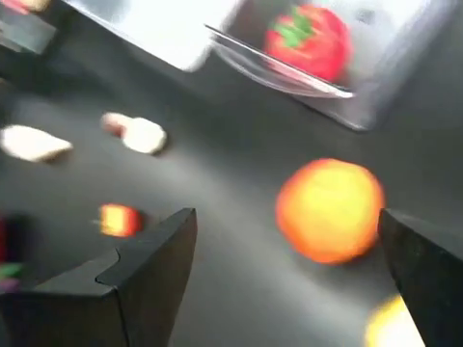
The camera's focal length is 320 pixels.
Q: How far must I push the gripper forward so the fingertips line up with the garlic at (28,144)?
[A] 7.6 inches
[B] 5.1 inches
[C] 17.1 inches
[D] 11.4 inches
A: D
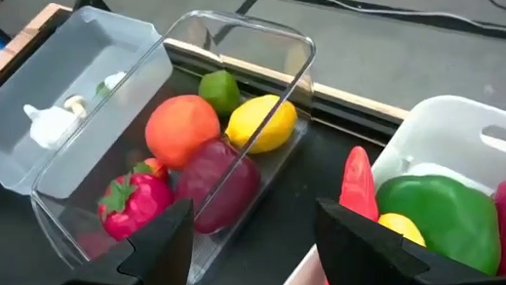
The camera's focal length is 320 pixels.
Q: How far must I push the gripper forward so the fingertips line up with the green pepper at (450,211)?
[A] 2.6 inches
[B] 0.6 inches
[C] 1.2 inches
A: A
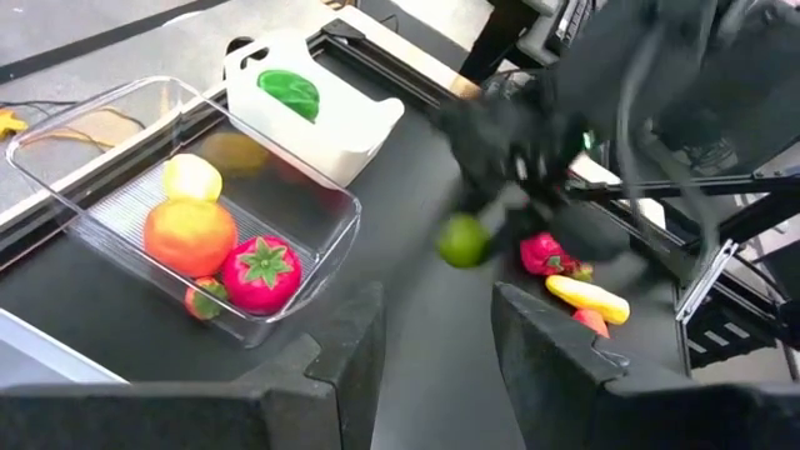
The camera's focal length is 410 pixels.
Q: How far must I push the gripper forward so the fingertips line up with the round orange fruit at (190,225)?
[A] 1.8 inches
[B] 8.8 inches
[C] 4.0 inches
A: B
